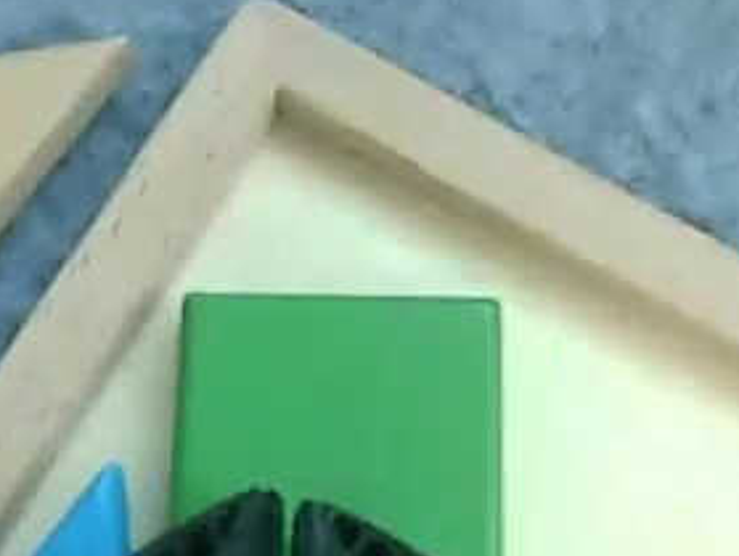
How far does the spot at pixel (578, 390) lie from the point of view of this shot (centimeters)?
Its depth is about 13.7 cm.
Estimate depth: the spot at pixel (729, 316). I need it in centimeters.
Its depth is about 13.4 cm.
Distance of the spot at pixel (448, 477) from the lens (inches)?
The camera is 5.0 in from the spot at pixel (448, 477).
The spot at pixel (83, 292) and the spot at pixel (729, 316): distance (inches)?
Close to 2.8 in.
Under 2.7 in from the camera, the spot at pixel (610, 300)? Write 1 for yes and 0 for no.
0
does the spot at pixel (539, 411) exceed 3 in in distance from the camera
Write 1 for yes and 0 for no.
1
